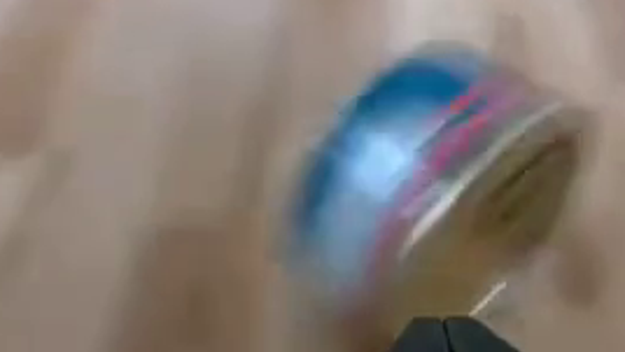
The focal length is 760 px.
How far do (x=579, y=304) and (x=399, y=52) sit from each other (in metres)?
0.14

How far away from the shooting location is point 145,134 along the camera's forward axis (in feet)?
0.95

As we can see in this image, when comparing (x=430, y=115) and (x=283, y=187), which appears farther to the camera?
(x=283, y=187)

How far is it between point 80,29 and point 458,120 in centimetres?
20.1

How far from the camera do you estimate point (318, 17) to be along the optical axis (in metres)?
0.34

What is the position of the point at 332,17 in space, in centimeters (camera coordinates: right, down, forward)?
(1.0, -7.0, 34.1)

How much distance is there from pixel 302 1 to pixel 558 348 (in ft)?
0.64

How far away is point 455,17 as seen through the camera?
0.35 metres

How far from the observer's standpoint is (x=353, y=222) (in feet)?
0.61

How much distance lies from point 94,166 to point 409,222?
0.14m

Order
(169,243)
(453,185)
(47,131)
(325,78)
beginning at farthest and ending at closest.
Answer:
(325,78) > (47,131) > (169,243) > (453,185)

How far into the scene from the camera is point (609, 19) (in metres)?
0.35

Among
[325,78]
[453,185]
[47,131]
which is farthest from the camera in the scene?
[325,78]

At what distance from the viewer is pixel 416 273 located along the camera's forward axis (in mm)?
175

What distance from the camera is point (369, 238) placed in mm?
182

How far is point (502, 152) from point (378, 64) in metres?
0.15

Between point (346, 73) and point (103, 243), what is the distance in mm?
122

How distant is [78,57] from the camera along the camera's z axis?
0.31 metres

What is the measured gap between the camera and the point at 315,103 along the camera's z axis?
30.4 cm

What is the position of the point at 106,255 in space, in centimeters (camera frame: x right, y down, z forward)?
(-6.7, 2.6, 25.2)

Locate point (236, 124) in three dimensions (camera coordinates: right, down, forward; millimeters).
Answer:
(-28, -19, 294)

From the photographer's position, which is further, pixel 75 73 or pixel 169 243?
pixel 75 73
